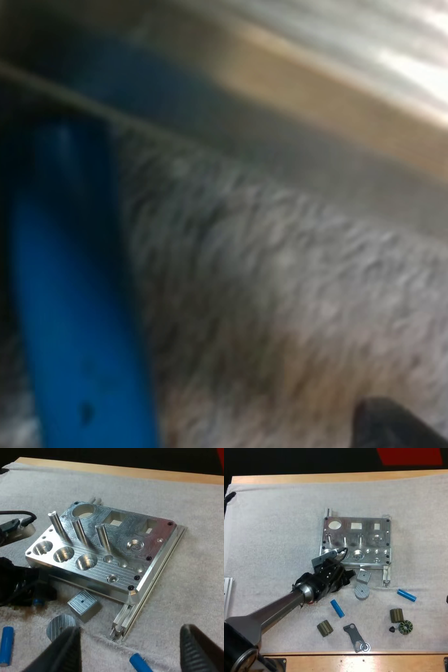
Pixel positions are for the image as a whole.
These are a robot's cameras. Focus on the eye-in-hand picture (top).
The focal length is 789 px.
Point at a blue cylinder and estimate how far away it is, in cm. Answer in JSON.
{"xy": [79, 375], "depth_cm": 11.0}
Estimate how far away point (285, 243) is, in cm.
13.7
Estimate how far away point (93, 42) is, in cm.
7.7
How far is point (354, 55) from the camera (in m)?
0.075
